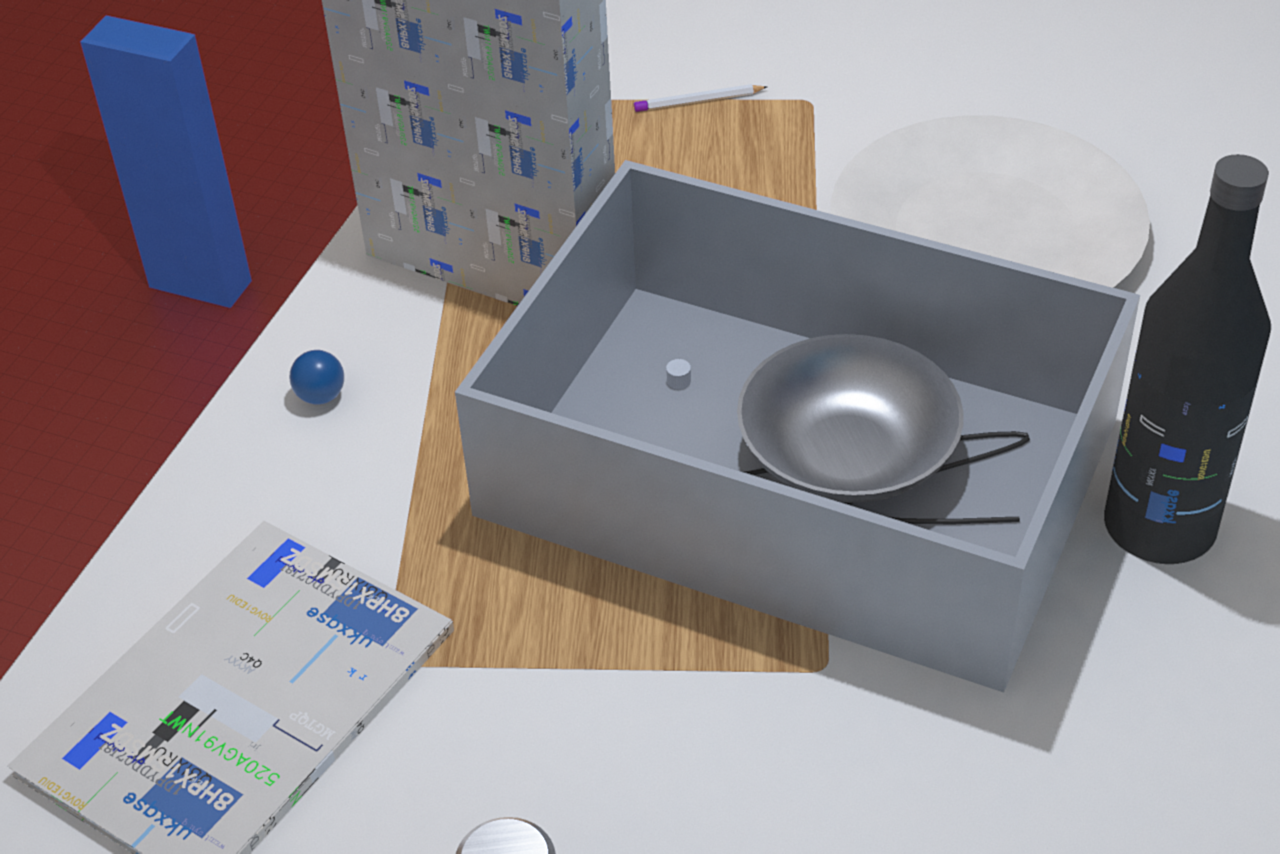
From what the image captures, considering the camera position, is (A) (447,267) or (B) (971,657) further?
(A) (447,267)

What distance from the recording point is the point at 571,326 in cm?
142.4

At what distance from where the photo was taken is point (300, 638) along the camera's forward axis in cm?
128.9

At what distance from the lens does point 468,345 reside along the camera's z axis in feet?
4.90

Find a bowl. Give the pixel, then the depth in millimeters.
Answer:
(850,417), 1411 millimeters

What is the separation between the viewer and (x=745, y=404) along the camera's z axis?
54.43 inches

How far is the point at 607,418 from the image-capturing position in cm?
143.0

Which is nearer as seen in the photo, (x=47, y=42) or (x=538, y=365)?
(x=538, y=365)

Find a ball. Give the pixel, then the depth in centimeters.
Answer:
[316,376], 142.6 centimeters

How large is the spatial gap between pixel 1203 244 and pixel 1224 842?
352 millimetres

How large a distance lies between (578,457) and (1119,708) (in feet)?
1.23

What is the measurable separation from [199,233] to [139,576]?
1.52m

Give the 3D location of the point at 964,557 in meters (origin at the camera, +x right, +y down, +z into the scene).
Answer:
(0.193, 0.077, 1.183)

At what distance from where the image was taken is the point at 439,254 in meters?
1.52

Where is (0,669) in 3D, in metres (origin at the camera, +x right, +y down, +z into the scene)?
(-0.782, 0.297, 2.437)

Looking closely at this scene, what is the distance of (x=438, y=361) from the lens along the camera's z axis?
58.32 inches

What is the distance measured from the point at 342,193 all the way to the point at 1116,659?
6.596 ft

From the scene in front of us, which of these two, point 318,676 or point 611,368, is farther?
point 611,368

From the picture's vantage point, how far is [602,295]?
4.802ft
